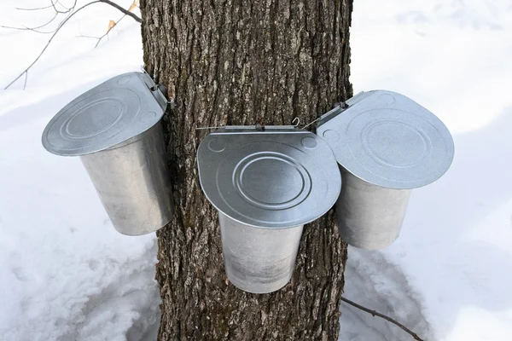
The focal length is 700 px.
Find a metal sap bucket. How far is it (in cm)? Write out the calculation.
Position in the image: (119, 149)
Endpoints: (97, 86), (148, 233)
Size in the image = √((148 − 97)² + (233 − 86)²) = 156 px
True size ≈ 32.0 cm
Distance = focal length × true size / size in the image = 700 × 32.0 / 156 = 143.6 cm
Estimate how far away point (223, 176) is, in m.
1.342
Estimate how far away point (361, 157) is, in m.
1.394
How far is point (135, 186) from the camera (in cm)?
145.2
